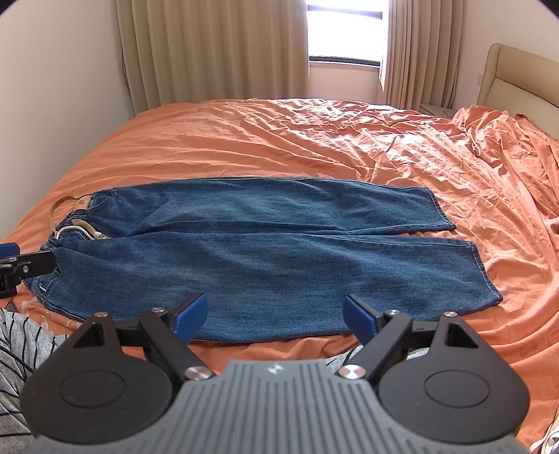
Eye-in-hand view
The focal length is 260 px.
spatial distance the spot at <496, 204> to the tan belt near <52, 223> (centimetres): 119.5
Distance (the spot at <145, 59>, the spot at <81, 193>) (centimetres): 152.2
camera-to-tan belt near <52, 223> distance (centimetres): 51.2
